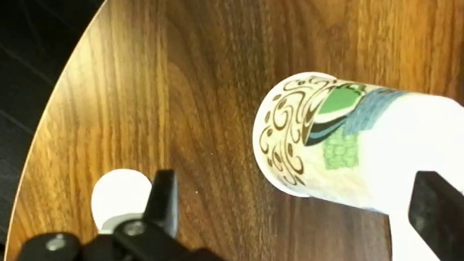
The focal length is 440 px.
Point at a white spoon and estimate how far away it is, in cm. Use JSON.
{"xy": [124, 185], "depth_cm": 27.0}
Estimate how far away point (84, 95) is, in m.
0.266
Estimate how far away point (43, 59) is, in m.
1.226
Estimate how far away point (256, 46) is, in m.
0.294
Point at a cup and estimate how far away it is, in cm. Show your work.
Pixel: (348, 134)
Edge pixels: (354, 206), (377, 86)
Size in pixels = √((377 − 354)² + (206 − 86)²) = 122 px
Real size ≈ 6.4 cm
Depth = focal length × real size ÷ size in pixels = 440 × 6.4 ÷ 122 = 23.1 cm
